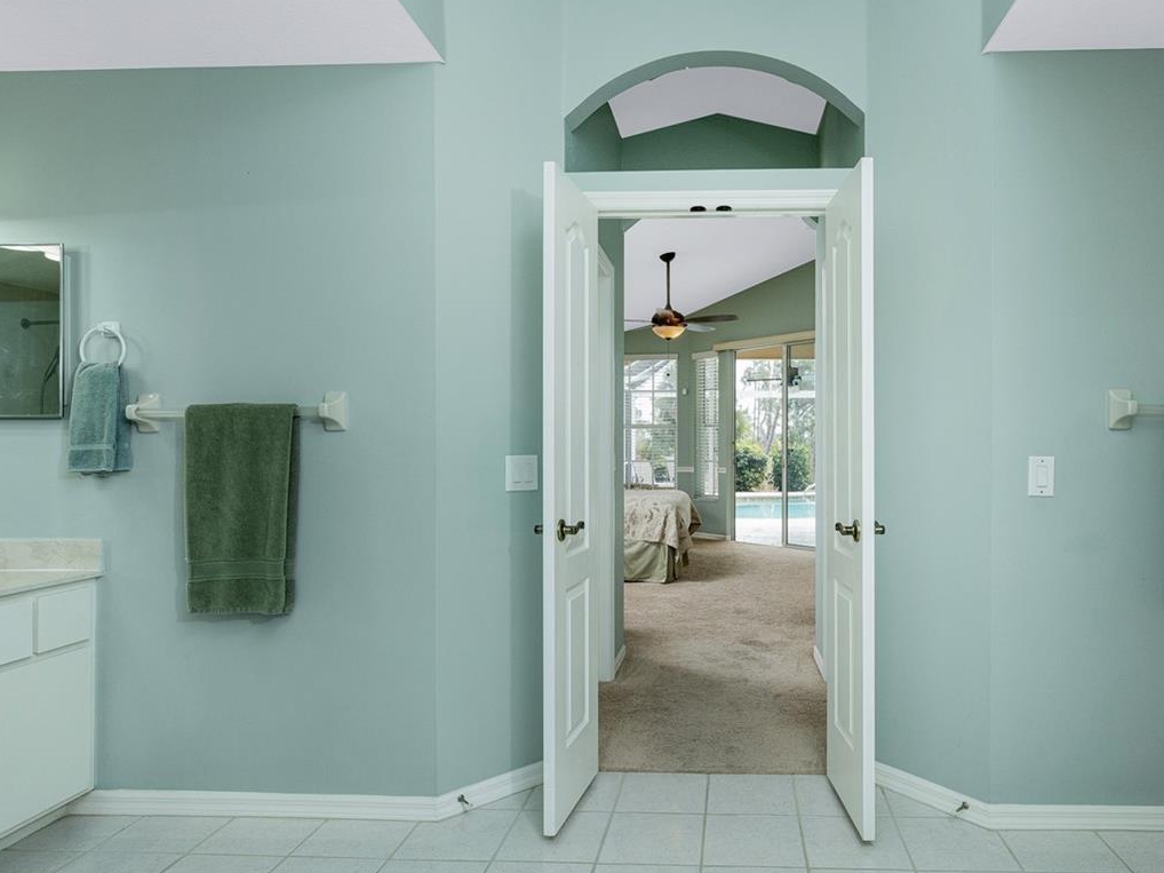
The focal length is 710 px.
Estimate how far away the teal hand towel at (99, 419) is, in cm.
223.5
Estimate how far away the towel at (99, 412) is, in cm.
223.5
